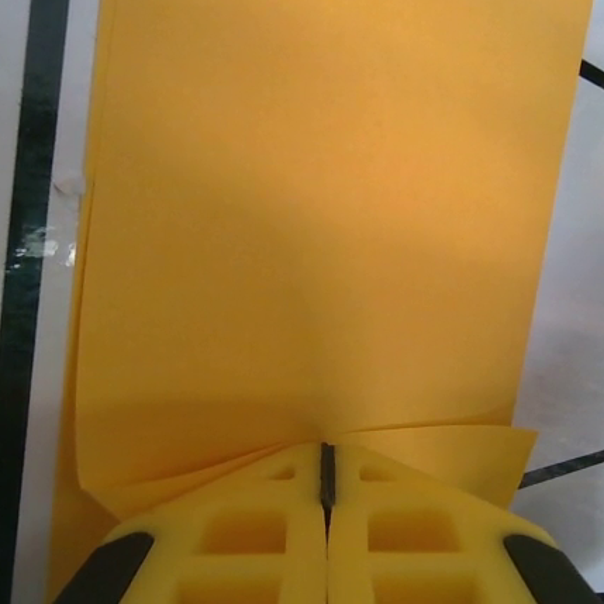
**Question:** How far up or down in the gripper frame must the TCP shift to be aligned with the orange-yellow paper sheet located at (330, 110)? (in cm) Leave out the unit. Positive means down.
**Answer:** -5.6

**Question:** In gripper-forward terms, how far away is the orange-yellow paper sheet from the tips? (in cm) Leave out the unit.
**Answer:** 2.0

